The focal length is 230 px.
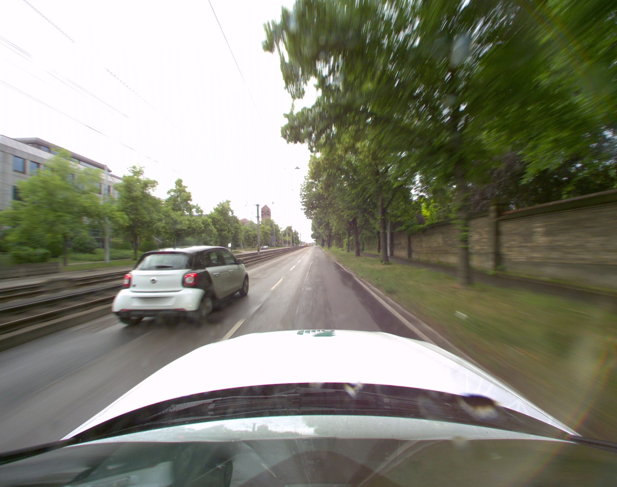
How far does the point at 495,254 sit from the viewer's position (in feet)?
30.4

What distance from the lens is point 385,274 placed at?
8.96 meters

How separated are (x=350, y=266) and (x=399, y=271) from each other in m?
3.82

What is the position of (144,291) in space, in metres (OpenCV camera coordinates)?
(-2.55, 0.74, 3.49)

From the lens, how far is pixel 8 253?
68.2ft

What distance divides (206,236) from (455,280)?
138 ft

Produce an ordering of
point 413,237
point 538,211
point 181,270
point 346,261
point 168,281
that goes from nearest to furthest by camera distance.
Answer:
1. point 168,281
2. point 181,270
3. point 538,211
4. point 346,261
5. point 413,237

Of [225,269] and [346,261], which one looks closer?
[225,269]

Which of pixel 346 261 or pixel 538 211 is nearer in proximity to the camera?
pixel 538 211

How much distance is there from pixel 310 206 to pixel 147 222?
736 inches

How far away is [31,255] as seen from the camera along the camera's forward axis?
19.8m

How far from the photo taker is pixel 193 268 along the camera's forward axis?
14.3 feet

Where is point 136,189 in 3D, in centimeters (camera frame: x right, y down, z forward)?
(-1831, -538, 2404)

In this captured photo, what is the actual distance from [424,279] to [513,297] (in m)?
3.05

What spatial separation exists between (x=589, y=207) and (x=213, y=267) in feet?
32.6

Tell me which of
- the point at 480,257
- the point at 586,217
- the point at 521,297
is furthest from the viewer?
the point at 480,257

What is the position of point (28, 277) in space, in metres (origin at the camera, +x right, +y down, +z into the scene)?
(-17.73, 2.18, 14.41)

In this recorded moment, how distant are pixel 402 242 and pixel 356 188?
27.7ft

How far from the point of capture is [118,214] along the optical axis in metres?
20.7

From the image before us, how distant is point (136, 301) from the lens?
3484 millimetres

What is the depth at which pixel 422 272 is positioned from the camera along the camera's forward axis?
9207 mm

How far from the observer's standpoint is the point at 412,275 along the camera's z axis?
27.4 feet

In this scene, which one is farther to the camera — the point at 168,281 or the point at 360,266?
the point at 360,266
